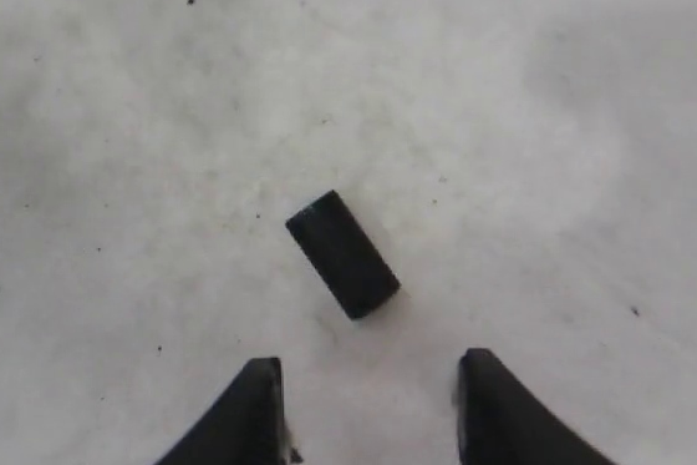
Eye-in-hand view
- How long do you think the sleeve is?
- Approximately 37 mm.
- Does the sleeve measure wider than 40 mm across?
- No.
